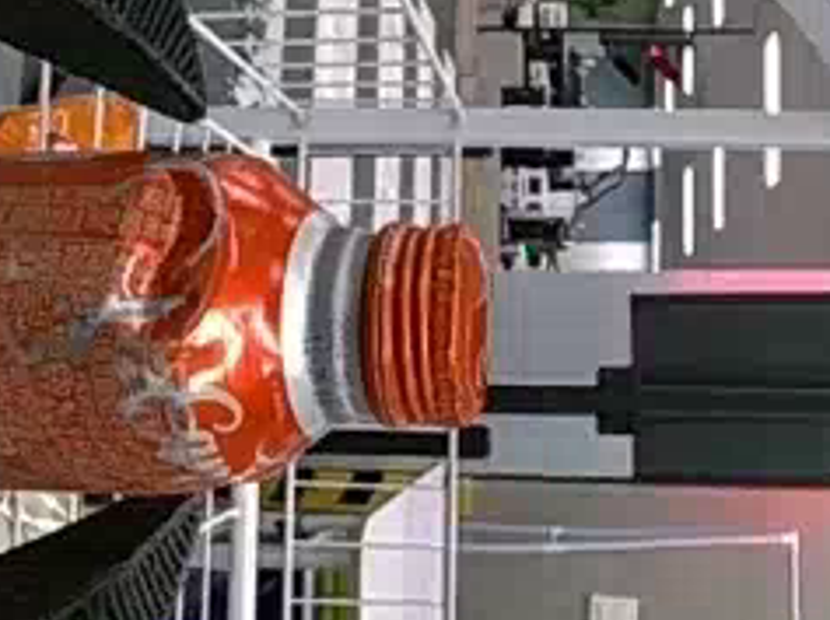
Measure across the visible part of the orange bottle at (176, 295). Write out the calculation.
True size ≈ 5.5 cm
Edge pixels: (176, 162), (176, 488)
Apparent size = 488 − 162 = 326 px
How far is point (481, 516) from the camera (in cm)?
196.1
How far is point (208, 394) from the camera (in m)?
0.12
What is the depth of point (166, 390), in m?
0.12
